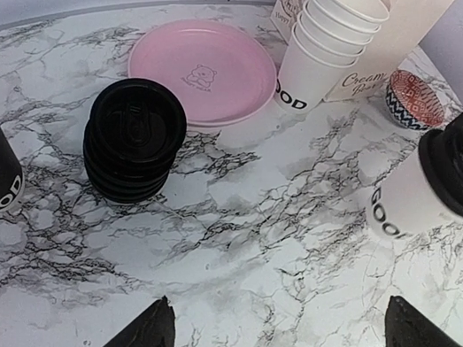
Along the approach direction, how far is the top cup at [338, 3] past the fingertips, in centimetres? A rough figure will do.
24 cm
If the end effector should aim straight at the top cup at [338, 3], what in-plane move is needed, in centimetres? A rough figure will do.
6 cm to the right, 12 cm up
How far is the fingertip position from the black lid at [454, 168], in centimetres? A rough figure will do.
19 cm
